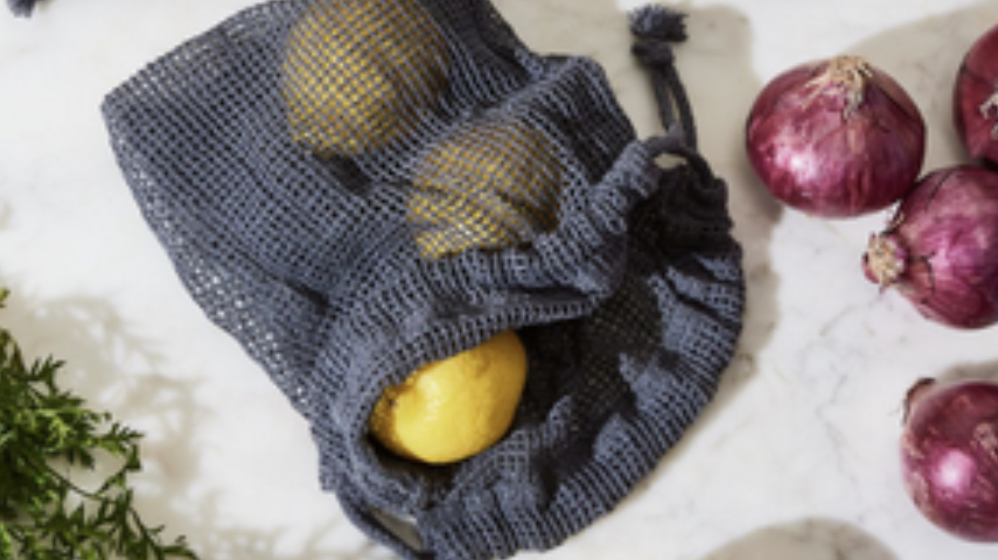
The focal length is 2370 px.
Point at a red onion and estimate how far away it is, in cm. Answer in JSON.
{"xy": [835, 138], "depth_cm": 94.3}
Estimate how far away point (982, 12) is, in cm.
101.4
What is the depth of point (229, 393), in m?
0.977
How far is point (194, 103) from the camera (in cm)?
95.1
